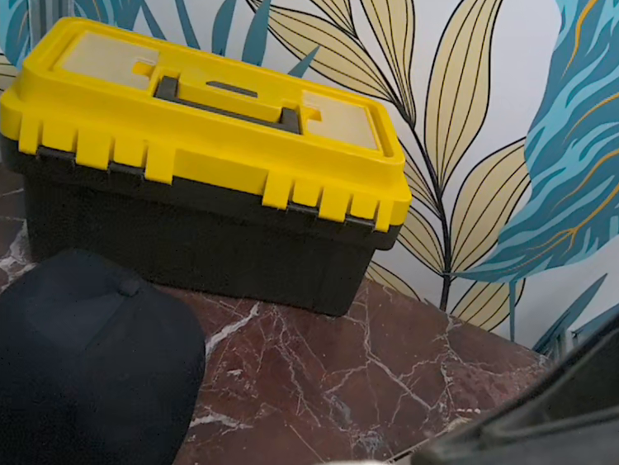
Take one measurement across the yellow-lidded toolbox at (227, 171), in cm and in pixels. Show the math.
Physical size ≈ 34.9 cm
Endpoints: (0, 128), (408, 206)
Size in the image = √((408 − 0)² + (206 − 128)²) = 415 px
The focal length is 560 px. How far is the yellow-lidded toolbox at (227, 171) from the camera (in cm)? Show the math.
Distance from the camera = focal length × physical size ÷ size in the image = 560 × 34.9 ÷ 415 = 47.1 cm
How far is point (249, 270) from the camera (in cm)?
56.2
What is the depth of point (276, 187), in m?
0.49
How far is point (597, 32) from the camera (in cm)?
54.3
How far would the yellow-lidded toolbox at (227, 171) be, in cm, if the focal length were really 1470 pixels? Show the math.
Distance from the camera = focal length × physical size ÷ size in the image = 1470 × 34.9 ÷ 415 = 123.6 cm
